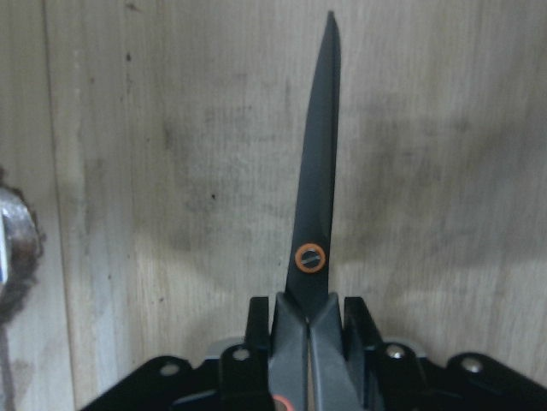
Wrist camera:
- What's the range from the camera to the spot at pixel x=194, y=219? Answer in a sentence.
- The camera is 16.7 cm from the spot at pixel x=194, y=219.
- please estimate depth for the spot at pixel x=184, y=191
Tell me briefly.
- 16.5 cm, roughly.
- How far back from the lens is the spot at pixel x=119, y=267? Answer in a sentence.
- The depth is 15.6 cm.
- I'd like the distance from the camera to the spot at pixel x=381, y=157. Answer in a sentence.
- It's about 15.8 cm away.
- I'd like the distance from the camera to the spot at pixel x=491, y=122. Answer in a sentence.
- It's roughly 15.5 cm from the lens.
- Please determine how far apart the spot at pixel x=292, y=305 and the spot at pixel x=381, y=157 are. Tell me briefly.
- About 6.8 cm.
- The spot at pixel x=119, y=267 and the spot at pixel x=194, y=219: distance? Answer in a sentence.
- It comes to 3.5 cm.
